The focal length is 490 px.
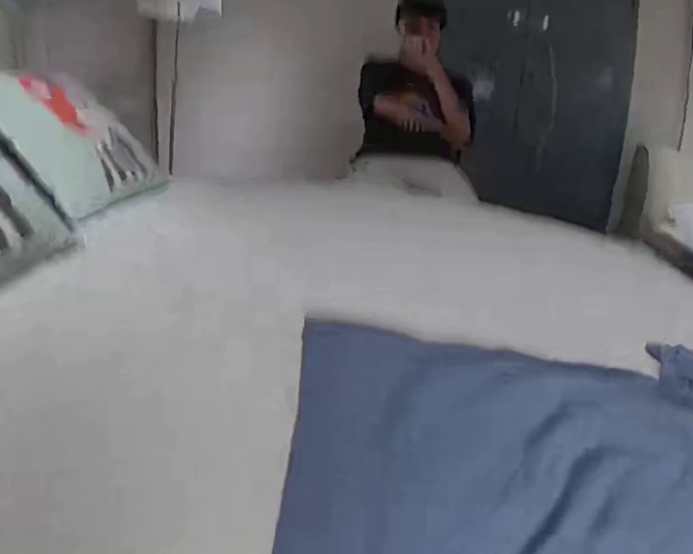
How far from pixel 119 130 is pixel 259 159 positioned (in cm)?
180.1

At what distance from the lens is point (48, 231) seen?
0.62 metres

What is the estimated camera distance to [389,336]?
519mm

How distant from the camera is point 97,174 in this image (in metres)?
0.91

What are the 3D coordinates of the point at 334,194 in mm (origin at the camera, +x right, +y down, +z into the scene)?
(-24, -209, 1272)

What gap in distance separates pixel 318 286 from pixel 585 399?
342 mm

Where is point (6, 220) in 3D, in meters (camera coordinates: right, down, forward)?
(-0.424, -0.099, 0.540)

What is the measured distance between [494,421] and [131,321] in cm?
36.7

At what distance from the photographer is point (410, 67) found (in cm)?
189.4

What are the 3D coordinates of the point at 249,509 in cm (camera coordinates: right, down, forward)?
(-5.6, 14.0, 27.1)

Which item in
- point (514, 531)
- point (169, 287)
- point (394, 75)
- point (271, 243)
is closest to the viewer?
point (514, 531)

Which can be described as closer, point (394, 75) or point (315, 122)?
point (394, 75)

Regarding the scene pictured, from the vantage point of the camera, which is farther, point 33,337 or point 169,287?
point 169,287

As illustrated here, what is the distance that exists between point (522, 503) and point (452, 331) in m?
0.27

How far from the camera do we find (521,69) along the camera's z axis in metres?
2.80

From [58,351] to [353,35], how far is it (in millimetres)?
2689

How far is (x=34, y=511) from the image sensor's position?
9.13 inches

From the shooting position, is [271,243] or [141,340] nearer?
[141,340]

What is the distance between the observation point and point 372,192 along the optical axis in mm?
1379

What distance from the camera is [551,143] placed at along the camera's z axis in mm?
2943

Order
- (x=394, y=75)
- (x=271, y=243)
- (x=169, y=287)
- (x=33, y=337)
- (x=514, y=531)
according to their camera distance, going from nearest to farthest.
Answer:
(x=514, y=531), (x=33, y=337), (x=169, y=287), (x=271, y=243), (x=394, y=75)

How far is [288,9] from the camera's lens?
2.60 m

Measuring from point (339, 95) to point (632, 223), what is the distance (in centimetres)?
193.0
